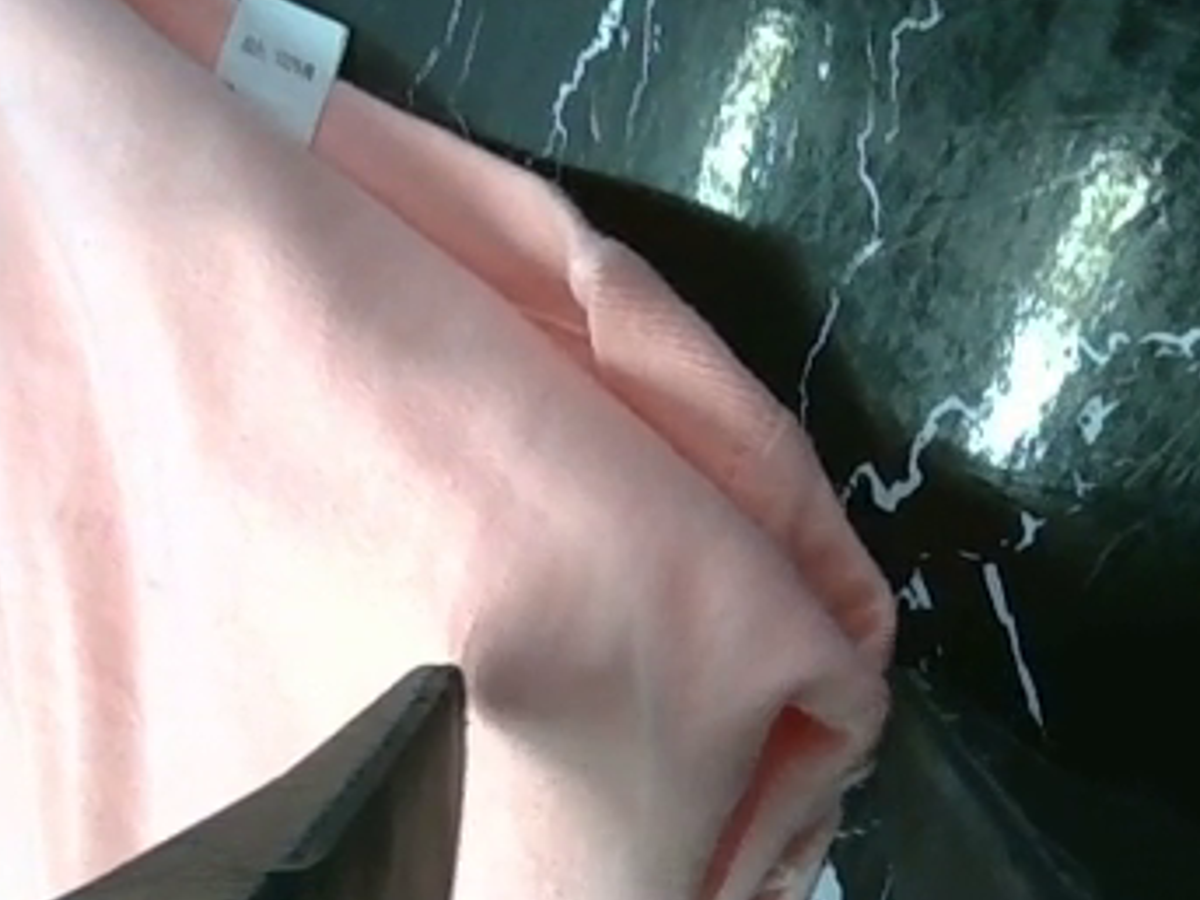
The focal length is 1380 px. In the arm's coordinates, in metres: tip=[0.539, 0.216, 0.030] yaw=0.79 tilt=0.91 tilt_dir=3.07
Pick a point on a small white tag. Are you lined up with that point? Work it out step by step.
Small white tag: pixel (278, 57)
Spot straight below the gripper: (669, 690)
Offset right in the picture ~ -0.086 m
Offset up in the picture ~ 0.073 m
Picture right, in the arm's axes = (cos(yaw), sin(yaw)) = (cos(0.79), sin(0.79)) = (0.704, 0.710)
Picture up, in the arm's axes = (-sin(yaw), cos(yaw)) = (-0.710, 0.704)
Move = offset right * picture right + offset up * picture up = -0.086 * (0.704, 0.710) + 0.073 * (-0.710, 0.704) = (-0.112, -0.010) m
Goal = tip + move = (0.539, 0.216) + (-0.112, -0.010) = (0.427, 0.206) m
Distance to move = sqrt((-0.112)**2 + (-0.010)**2) = 0.112 m
Lined up (within 0.02 m)? 0.112 >= 0.02, so no
